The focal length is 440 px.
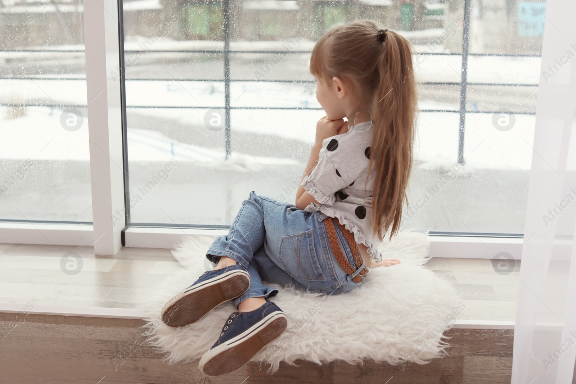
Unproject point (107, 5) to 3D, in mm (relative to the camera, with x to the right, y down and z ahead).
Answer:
(-585, -605, 1425)

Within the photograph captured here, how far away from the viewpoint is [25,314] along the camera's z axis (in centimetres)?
115

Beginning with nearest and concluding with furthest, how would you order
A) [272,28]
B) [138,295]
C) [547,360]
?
[547,360]
[138,295]
[272,28]

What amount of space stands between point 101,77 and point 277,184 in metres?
0.70

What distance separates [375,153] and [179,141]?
866mm

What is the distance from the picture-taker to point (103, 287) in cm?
133

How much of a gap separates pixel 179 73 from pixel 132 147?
0.33m

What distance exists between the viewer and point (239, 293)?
1.00 m

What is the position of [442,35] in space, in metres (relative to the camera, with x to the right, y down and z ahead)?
(0.52, -0.52, 1.48)

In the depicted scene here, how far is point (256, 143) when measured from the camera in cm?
162

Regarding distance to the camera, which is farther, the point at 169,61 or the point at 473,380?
the point at 169,61

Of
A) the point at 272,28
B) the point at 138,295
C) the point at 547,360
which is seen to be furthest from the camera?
the point at 272,28

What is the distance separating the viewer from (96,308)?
1.14m

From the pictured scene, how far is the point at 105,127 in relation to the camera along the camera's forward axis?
1479mm

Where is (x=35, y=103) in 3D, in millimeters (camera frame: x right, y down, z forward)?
(-913, -320, 1588)

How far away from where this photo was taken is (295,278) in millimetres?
1127

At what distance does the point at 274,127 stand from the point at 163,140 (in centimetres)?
42

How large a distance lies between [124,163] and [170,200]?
216 mm

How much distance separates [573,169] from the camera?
90 cm

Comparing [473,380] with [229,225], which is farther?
[229,225]

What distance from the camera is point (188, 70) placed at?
1.56m

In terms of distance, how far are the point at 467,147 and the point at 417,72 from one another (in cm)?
32

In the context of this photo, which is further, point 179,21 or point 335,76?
point 179,21
